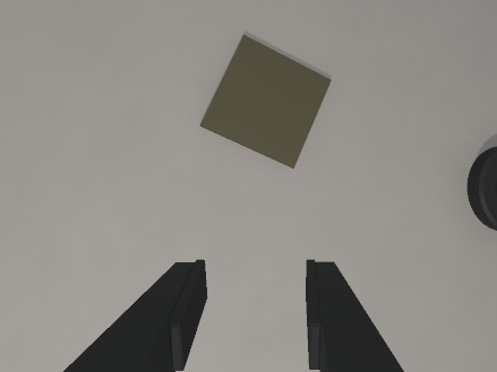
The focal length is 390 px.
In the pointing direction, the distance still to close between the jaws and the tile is 25.0 cm.
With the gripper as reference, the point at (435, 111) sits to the right.
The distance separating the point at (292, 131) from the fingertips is 24.8 cm.
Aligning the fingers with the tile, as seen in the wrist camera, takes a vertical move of 0.3 cm up.
